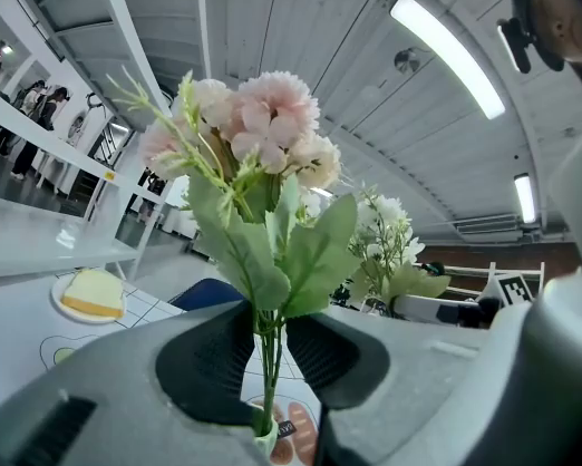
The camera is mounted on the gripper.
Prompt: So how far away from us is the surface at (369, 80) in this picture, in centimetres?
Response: 129.1

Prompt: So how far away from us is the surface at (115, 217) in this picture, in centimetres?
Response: 97.8

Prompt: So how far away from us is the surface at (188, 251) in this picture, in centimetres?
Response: 411.0

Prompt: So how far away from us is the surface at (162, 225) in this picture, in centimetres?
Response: 380.1

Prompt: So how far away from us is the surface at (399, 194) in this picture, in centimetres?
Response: 313.3

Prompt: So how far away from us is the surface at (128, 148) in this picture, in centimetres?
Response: 88.8

